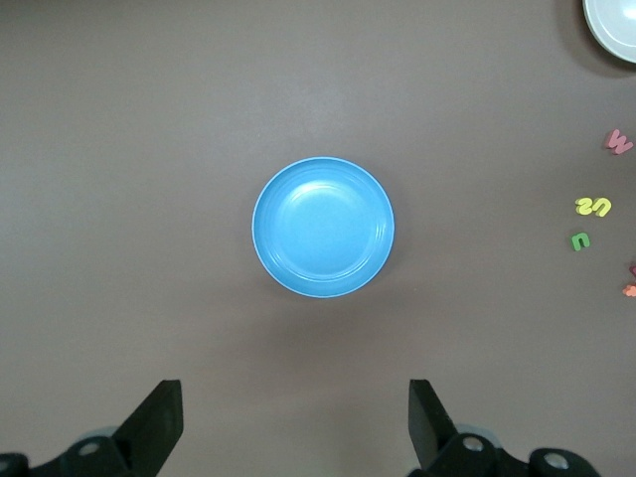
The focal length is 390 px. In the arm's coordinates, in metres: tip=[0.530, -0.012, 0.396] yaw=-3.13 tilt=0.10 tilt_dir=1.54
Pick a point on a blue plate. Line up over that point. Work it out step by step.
Blue plate: at (323, 228)
Going straight down, the gripper lands at: (315, 233)
Gap right in the image ~ 0.012 m
Gap up in the image ~ 0.008 m
Image right, in the arm's axes = (cos(yaw), sin(yaw)) = (cos(-3.13), sin(-3.13)) = (-1.000, -0.012)
Image up, in the arm's axes = (-sin(yaw), cos(yaw)) = (0.012, -1.000)
Move = gap right * image right + gap up * image up = 0.012 * (-1.000, -0.012) + 0.008 * (0.012, -1.000) = (-0.012, -0.008) m
Goal = tip + move = (0.530, -0.012) + (-0.012, -0.008) = (0.518, -0.020) m
Distance to move = sqrt((-0.012)**2 + (-0.008)**2) = 0.014 m
Lined up already (within 0.02 m)? 0.014 < 0.02, so yes
